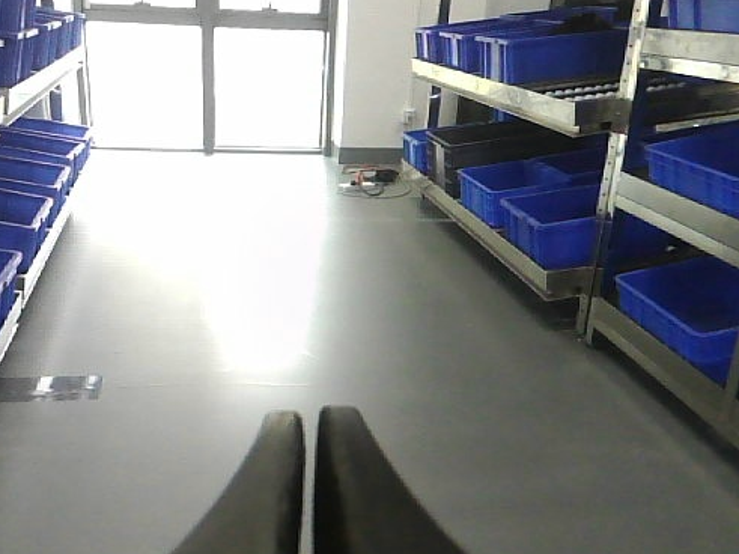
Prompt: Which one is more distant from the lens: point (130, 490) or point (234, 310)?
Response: point (234, 310)

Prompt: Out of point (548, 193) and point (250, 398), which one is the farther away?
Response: point (548, 193)

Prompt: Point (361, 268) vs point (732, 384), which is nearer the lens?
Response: point (732, 384)

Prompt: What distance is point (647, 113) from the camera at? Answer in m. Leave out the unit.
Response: 2.31

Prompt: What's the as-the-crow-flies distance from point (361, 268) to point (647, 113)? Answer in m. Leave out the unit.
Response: 1.23

